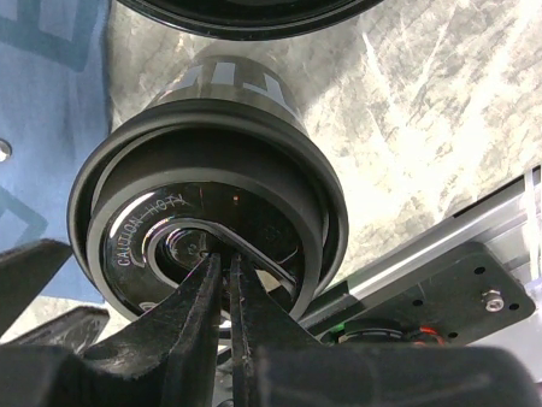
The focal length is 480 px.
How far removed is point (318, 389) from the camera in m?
0.034

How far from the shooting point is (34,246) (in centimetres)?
17.1

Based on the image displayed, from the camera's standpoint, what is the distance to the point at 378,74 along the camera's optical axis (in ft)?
0.711

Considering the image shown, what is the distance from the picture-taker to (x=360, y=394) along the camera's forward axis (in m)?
0.032

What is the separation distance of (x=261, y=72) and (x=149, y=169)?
3.35 inches

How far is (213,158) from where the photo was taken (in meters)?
0.125

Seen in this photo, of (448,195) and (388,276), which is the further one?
(388,276)

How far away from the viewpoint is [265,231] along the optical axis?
5.42 inches

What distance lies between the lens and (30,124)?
0.753ft

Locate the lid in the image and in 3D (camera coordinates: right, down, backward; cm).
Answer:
(148, 222), at (-3.5, 0.5, -13.4)

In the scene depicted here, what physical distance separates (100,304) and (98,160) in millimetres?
189

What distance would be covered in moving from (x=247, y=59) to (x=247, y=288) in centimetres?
13.0

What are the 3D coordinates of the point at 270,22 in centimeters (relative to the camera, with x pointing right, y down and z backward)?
(0.0, -3.5, -9.1)

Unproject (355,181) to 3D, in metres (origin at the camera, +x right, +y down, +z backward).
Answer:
(0.044, -0.012, -0.252)

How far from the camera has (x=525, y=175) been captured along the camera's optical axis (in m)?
0.248

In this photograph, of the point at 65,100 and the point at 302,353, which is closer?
the point at 302,353

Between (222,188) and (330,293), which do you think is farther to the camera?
(330,293)

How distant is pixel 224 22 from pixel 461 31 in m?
0.151
